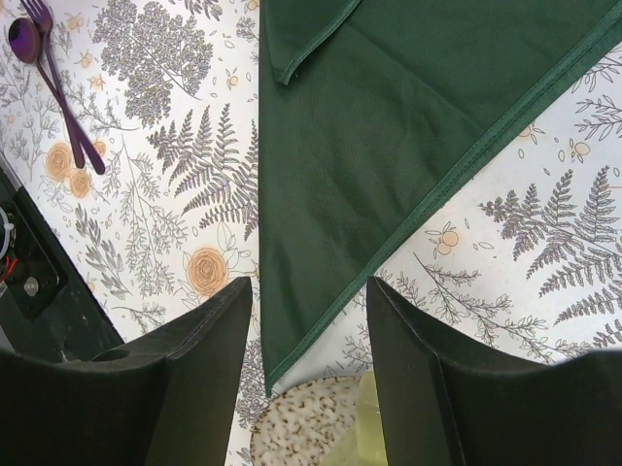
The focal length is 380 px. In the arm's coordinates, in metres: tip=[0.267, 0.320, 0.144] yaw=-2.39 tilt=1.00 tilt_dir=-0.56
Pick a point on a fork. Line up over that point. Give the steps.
Fork: pixel (46, 24)
Spot straight below the gripper: (377, 277)
Error right in the image: about -0.346 m
Error up in the image: about 0.261 m
Image right, in the arm's axes = (cos(yaw), sin(yaw)) = (cos(-2.39), sin(-2.39)) = (-0.731, -0.683)
Image up, in the arm's axes = (-sin(yaw), cos(yaw)) = (0.683, -0.731)
Move = error right * image right + error up * image up = -0.346 * (-0.731, -0.683) + 0.261 * (0.683, -0.731) = (0.431, 0.046) m
Goal = tip + move = (0.267, 0.320) + (0.431, 0.046) = (0.698, 0.366) m
Distance to move = sqrt(0.431^2 + 0.046^2) = 0.433 m
Lined up to begin with (within 0.02 m)? 0.433 >= 0.02, so no
